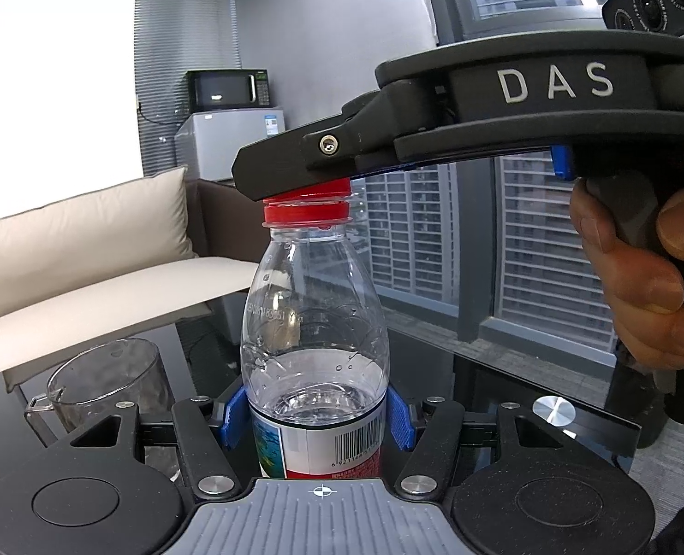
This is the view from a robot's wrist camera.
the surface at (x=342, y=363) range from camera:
13 centimetres
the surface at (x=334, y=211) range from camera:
12 centimetres
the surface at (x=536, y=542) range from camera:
4 centimetres
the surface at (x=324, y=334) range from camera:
13 centimetres
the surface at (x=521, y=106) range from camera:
7 centimetres
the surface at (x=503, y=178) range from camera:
106 centimetres
